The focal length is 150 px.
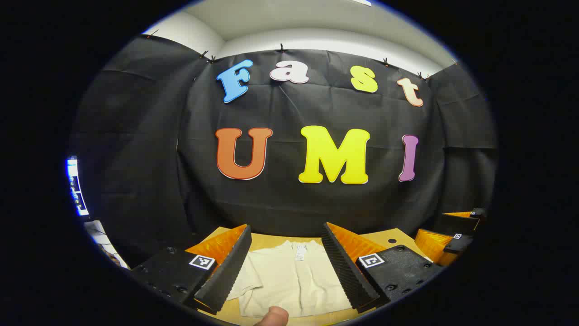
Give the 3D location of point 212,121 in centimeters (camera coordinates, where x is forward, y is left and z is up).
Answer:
(72.3, 44.2, 29.6)

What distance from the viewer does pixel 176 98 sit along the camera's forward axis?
59.6 cm

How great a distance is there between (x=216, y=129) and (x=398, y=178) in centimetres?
106.2

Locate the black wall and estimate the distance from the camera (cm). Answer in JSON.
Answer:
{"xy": [317, 199], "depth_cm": 67.7}

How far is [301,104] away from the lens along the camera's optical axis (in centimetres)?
67.0

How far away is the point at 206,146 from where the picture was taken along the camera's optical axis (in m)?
0.715

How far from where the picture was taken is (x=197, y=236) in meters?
0.757

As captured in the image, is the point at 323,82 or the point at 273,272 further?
the point at 323,82

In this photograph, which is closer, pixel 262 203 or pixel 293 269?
pixel 293 269

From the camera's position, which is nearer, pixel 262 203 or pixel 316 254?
pixel 316 254

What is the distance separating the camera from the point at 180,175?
705mm

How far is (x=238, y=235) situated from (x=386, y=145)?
79.9cm

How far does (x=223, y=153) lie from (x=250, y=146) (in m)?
0.163

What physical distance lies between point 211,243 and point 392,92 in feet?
3.374

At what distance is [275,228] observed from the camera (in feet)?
2.323

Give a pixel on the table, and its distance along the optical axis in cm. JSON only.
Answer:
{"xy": [398, 238], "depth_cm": 53.6}

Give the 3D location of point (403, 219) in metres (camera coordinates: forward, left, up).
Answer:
(0.600, -0.683, -0.360)

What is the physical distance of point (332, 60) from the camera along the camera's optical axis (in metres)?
0.647

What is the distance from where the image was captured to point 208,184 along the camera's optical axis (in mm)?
719
